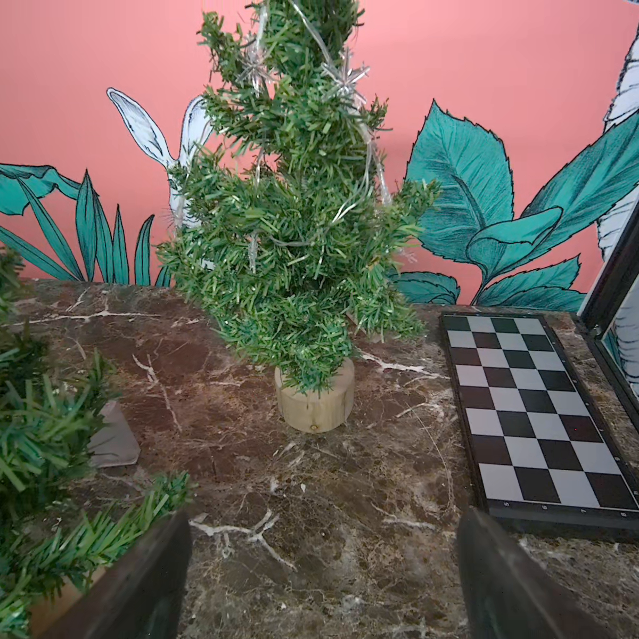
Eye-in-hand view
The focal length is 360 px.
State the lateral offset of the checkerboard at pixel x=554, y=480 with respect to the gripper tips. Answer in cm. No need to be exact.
right by 22

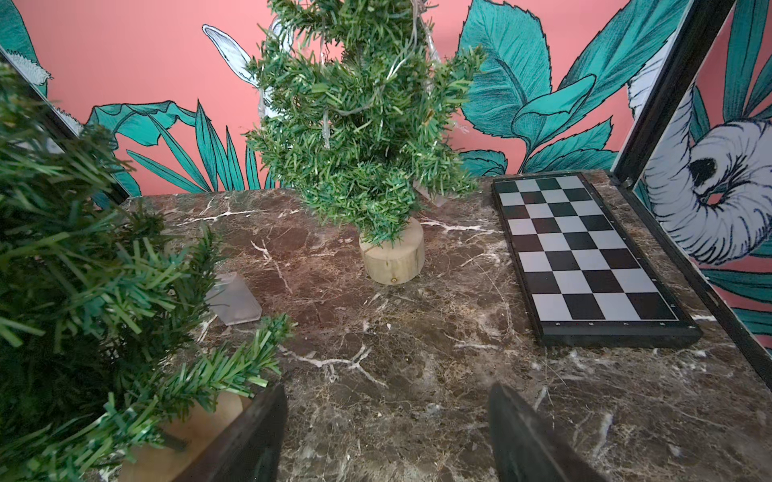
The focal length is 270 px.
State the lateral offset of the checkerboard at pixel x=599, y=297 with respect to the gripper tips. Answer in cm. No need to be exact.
right by 24

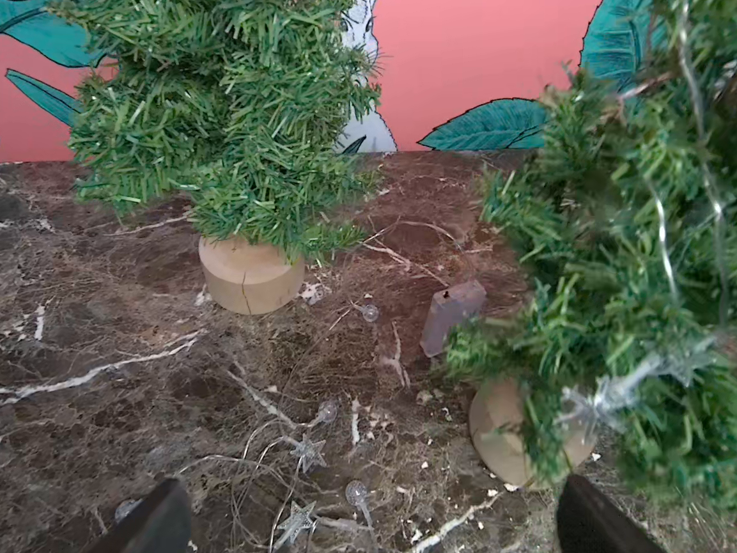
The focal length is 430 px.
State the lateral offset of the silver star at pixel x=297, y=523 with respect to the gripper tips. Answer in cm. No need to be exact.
left by 6

